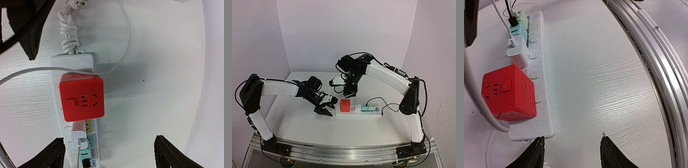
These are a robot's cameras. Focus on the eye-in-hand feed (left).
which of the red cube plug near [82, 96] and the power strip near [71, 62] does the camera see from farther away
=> power strip
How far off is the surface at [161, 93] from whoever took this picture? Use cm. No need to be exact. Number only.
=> 32
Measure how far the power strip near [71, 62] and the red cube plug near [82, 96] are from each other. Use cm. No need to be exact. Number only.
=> 7
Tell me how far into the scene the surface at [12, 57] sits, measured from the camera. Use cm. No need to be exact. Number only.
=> 19
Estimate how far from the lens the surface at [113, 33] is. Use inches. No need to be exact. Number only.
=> 10
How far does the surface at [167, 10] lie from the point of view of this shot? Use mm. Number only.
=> 267
